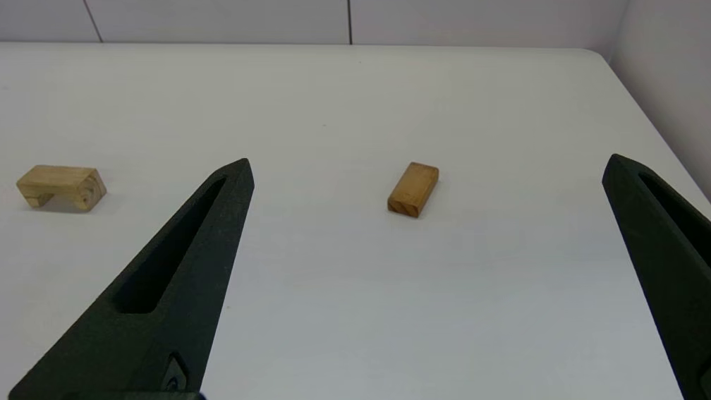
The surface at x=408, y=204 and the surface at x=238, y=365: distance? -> About 169 millimeters.
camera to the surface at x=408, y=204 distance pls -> About 363 millimeters.
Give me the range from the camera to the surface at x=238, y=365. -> About 282 millimeters.
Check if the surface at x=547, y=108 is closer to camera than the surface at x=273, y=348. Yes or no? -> No.
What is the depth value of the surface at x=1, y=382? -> About 283 millimeters.
